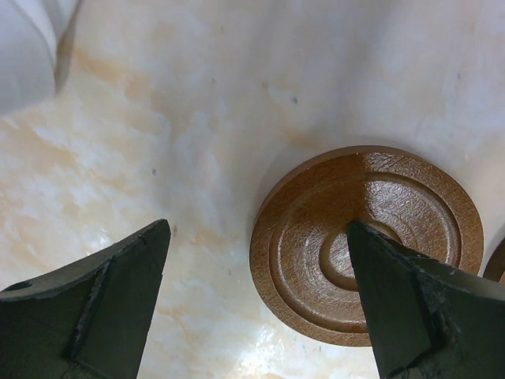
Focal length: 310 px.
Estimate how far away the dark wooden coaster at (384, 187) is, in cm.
14.8
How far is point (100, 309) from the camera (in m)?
0.09
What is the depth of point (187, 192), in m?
0.16
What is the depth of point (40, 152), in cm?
15.7
